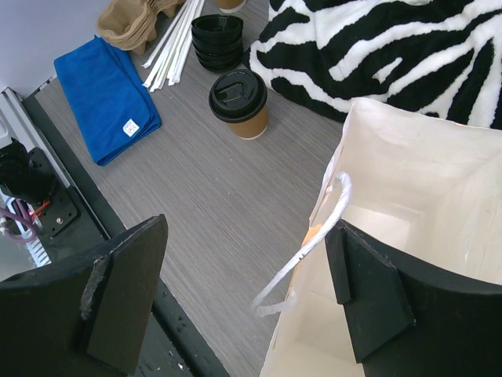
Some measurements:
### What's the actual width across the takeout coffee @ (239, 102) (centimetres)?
Close to 10.6 cm.

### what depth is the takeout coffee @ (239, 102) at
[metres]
Maybe 0.438 m.

